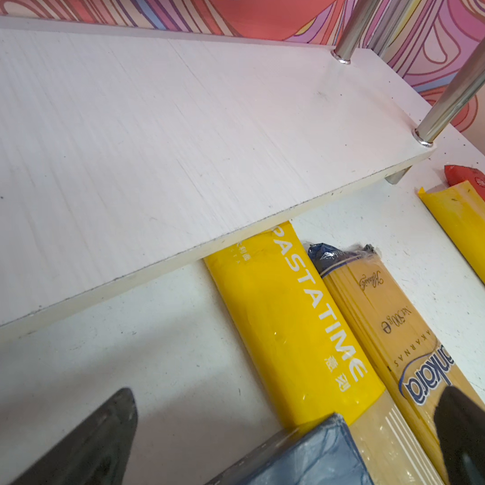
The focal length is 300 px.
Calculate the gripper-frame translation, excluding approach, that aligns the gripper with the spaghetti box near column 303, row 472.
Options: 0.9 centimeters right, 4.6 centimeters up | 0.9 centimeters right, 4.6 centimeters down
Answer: 0.9 centimeters right, 4.6 centimeters down
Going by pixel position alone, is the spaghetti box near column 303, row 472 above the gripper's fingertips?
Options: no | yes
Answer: no
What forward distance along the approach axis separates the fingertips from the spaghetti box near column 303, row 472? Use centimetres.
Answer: 0.7 centimeters
